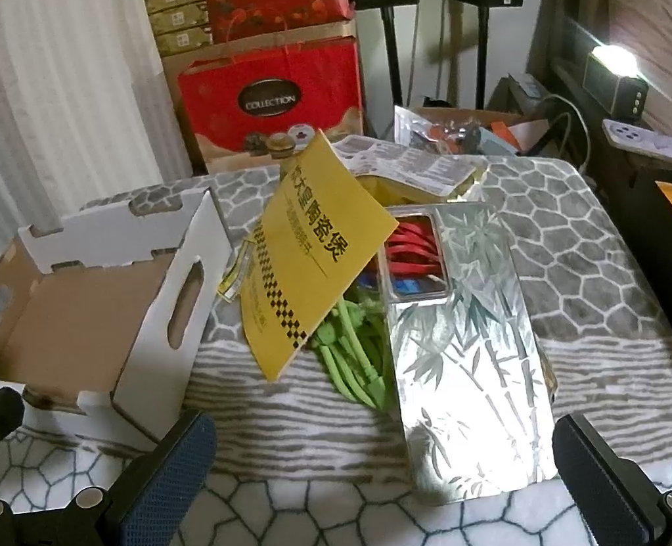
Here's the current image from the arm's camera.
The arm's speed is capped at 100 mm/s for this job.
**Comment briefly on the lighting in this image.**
The scene is indoors and moderately lit, with a bright lamp glowing at the upper right and glare on the shiny surface.

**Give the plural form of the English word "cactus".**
The plural of "cactus" is "cacti" or "cactuses".

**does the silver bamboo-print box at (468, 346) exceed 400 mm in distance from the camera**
No

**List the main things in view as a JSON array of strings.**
["open white cardboard box", "yellow booklet", "silver bamboo-print box", "green stalk-like items", "clear-topped container with red contents", "patterned table covering", "red box labelled COLLECTION", "lit lamp", "curtain", "gripper fingers"]

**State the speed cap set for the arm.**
The arm's speed is capped at 100 mm/s.

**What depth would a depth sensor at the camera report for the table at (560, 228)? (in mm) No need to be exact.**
297 mm

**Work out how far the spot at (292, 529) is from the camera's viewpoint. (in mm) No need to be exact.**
166 mm

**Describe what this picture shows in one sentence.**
A cloth-covered table holds an open white cardboard box, a yellow booklet with Chinese text, a shiny silver box with a bamboo print and some green stalk-like items, with gripper fingers at the lower edges and red packaging behind.

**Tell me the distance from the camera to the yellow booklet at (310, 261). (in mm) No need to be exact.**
219 mm

